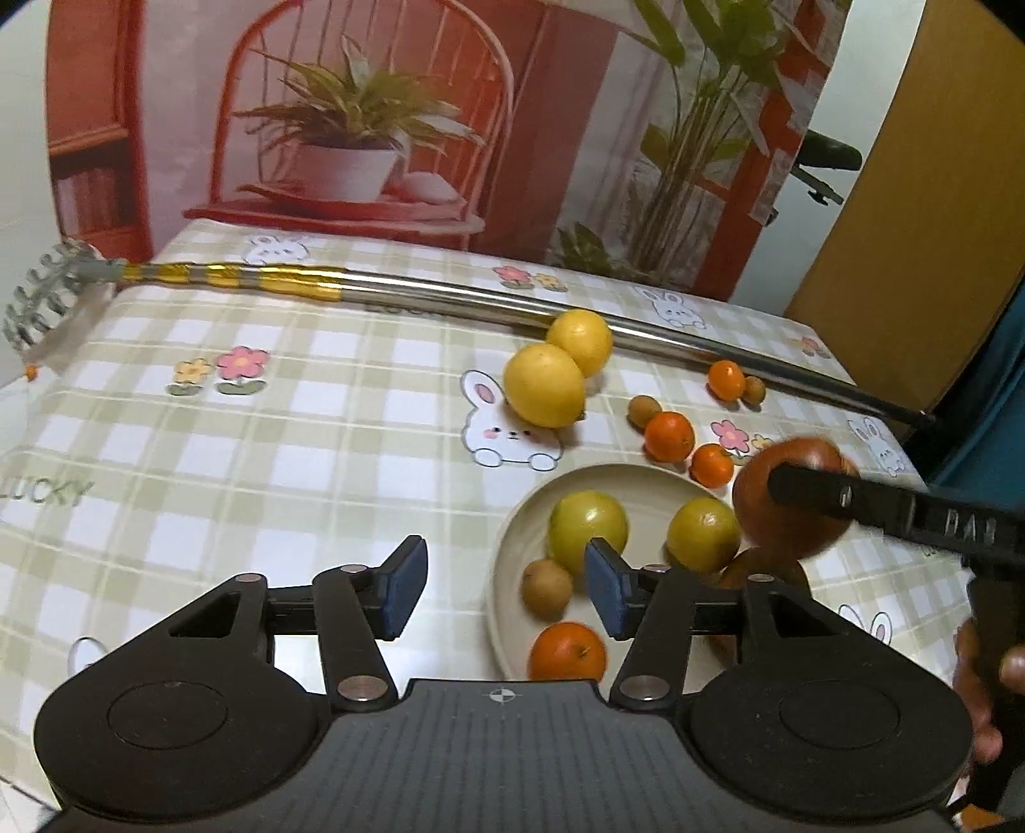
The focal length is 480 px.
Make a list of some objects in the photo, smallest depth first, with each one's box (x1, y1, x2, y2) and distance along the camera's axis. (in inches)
- yellow round fruit: [548, 491, 629, 575]; 9.6 in
- yellow round fruit: [666, 497, 741, 575]; 10.4 in
- round beige plate: [486, 463, 722, 697]; 12.3 in
- yellow round fruit: [503, 343, 585, 429]; 12.5 in
- yellow round fruit: [546, 309, 613, 377]; 14.5 in
- small brown nut: [627, 395, 662, 431]; 14.5 in
- long metal pole: [74, 260, 935, 427]; 15.2 in
- small brown nut: [742, 376, 766, 408]; 17.0 in
- red wooden chair: [185, 0, 514, 250]; 18.3 in
- potted green plant: [234, 36, 482, 202]; 21.0 in
- potted green plant: [555, 0, 796, 286]; 23.2 in
- black bicycle seat: [795, 129, 864, 170]; 29.0 in

